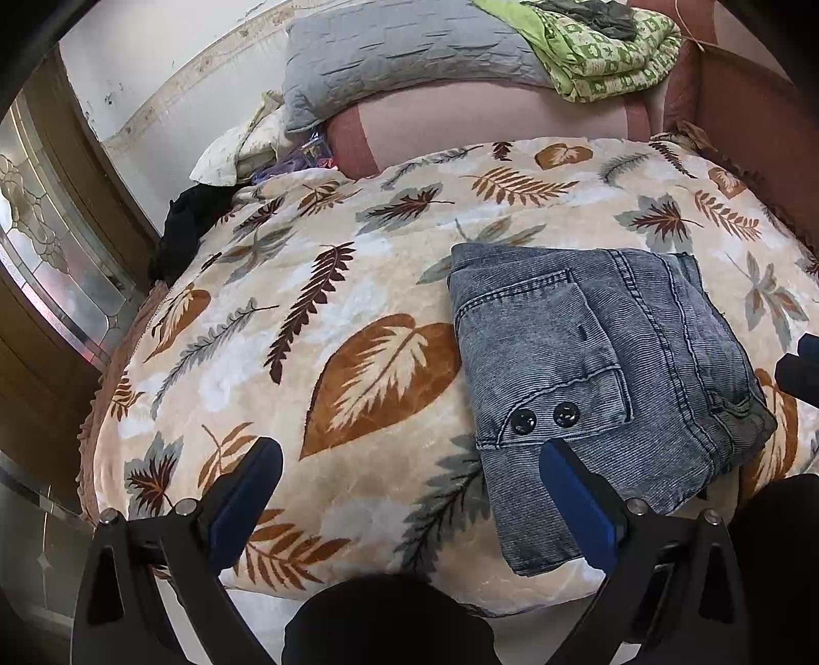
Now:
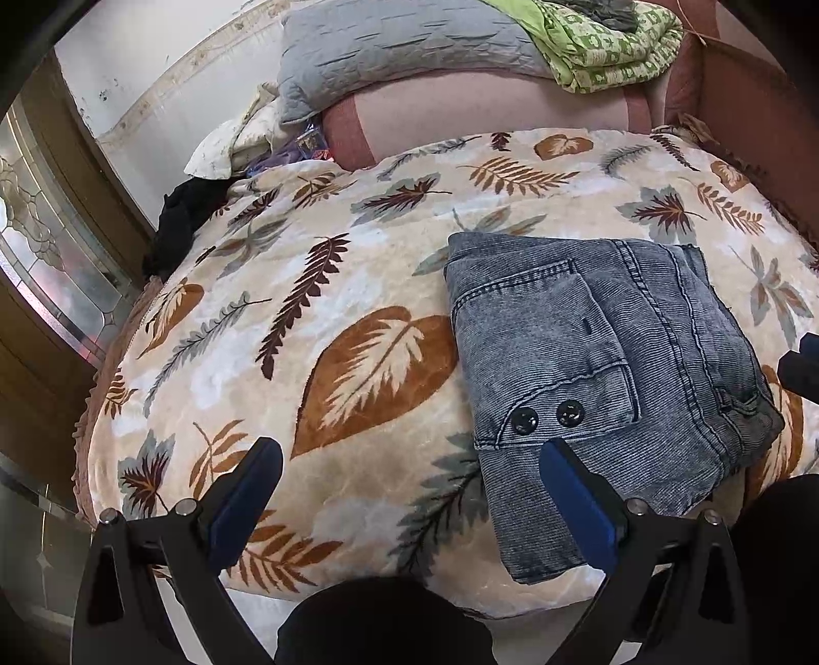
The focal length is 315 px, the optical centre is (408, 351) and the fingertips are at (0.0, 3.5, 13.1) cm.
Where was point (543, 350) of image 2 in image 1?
[541, 355]
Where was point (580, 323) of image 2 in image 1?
[576, 330]
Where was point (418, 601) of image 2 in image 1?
[420, 599]
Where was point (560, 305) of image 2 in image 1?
[557, 313]
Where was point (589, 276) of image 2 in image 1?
[585, 286]
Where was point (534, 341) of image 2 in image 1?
[533, 347]
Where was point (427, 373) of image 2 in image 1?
[431, 377]
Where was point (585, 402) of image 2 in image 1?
[580, 404]
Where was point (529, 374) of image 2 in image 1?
[527, 378]
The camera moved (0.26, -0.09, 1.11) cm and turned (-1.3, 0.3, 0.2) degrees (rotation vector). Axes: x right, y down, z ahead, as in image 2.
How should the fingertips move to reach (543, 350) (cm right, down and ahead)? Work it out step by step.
Same point in image 1: (541, 355)
Lens distortion: small
Without the rotation = (541, 355) rotated by (1.3, -0.3, -0.2) degrees = (539, 347)
Shift in x = 539 - 543 = -4 px, too small to triangulate
Estimated depth ~ 16.4 cm
Right of the camera ~ 7.6 cm
Down from the camera ~ -0.1 cm
From the fingertips = (right, down, depth) - fingertips = (7.6, -0.1, 16.4) - (0.0, 3.5, 13.1) = (7.6, -3.6, 3.3) cm
Between the fingers? no
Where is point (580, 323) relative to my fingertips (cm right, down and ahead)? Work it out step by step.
Same point in image 1: (576, 330)
Lens distortion: too large to triangulate
Estimated depth ~ 16.3 cm
Right of the camera ~ 10.0 cm
Down from the camera ~ -1.6 cm
From the fingertips = (right, down, depth) - fingertips = (10.0, -1.6, 16.3) - (0.0, 3.5, 13.1) = (10.0, -5.1, 3.2) cm
Between the fingers? no
